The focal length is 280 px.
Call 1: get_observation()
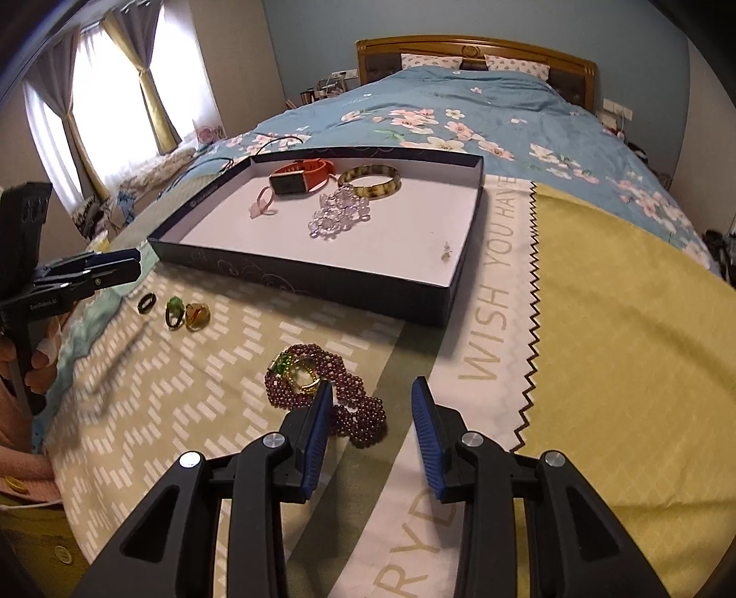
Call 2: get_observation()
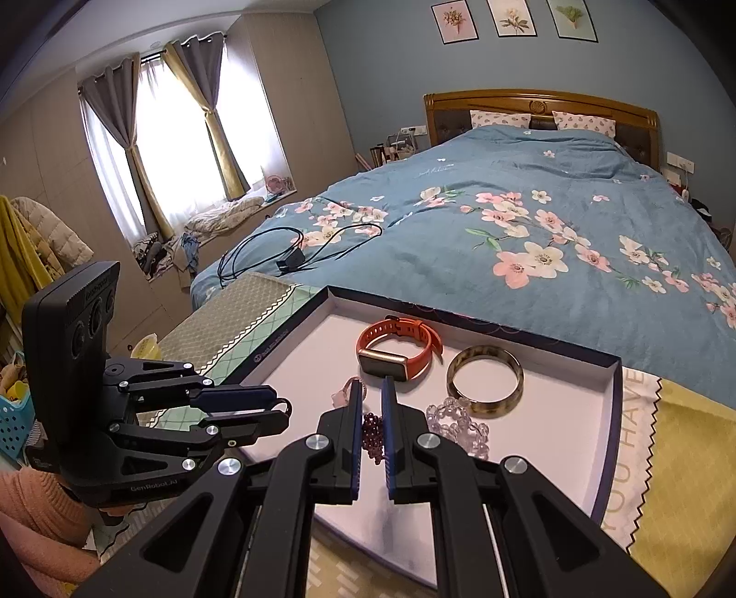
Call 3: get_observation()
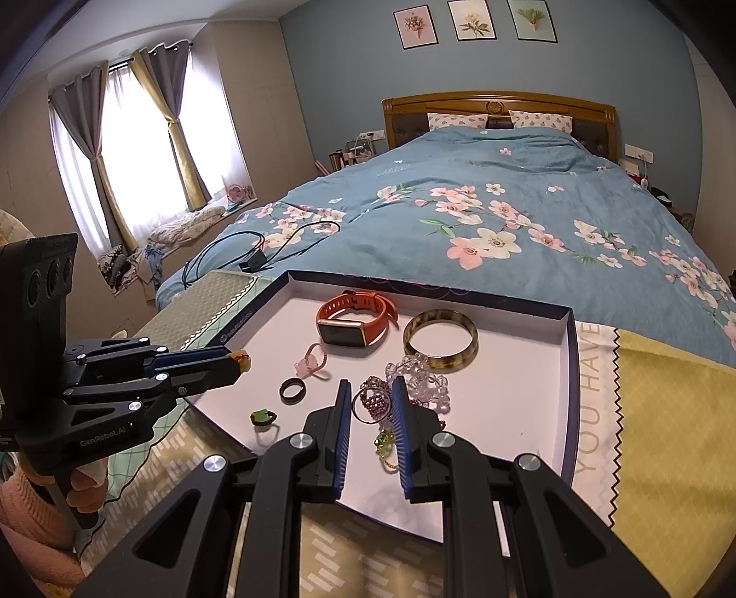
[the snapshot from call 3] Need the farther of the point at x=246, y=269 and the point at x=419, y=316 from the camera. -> The point at x=246, y=269
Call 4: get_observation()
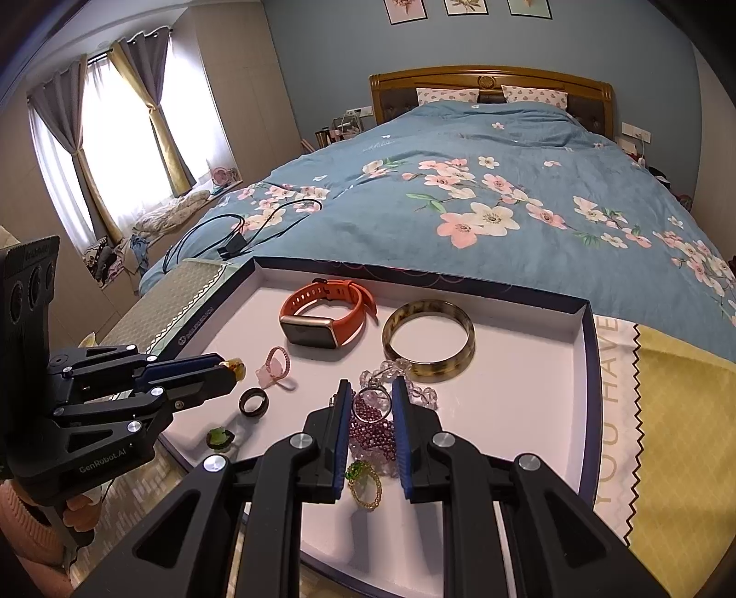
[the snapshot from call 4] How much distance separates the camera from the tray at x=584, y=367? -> 13.2 cm
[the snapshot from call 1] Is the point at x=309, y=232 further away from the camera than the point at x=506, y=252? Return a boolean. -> True
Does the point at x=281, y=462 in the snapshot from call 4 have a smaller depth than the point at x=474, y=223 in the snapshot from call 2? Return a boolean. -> True
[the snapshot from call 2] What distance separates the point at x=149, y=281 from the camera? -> 153.0 cm
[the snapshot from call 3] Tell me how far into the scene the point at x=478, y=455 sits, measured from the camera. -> 7.2 cm
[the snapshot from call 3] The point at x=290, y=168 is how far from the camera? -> 240.3 cm
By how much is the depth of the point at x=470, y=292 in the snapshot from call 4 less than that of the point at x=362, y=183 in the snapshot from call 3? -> 85.1 cm
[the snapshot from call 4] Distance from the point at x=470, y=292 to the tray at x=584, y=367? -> 9.4 cm
